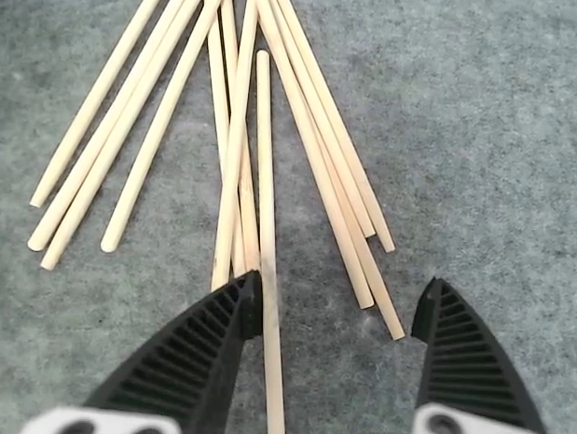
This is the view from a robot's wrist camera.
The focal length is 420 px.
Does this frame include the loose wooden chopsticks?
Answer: yep
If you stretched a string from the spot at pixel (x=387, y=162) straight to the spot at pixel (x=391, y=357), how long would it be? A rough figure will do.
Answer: 8 cm
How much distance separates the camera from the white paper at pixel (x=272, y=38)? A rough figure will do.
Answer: I can't spot any white paper.
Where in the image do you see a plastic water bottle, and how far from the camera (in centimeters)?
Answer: I don't see the plastic water bottle anywhere in the frame.
